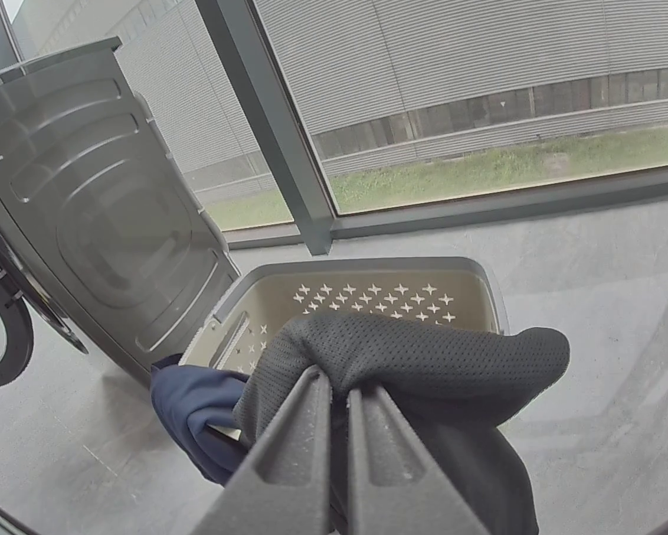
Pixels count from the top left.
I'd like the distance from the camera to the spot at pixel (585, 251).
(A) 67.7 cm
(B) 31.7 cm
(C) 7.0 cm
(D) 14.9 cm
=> A
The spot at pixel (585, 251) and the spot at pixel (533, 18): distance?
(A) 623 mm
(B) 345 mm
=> A
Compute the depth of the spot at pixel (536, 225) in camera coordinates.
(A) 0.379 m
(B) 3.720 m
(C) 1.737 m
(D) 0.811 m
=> D
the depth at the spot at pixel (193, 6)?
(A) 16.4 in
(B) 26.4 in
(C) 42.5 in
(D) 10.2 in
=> B
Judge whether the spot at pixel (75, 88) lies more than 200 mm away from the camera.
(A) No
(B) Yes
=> B
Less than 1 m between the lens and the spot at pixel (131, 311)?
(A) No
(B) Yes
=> B
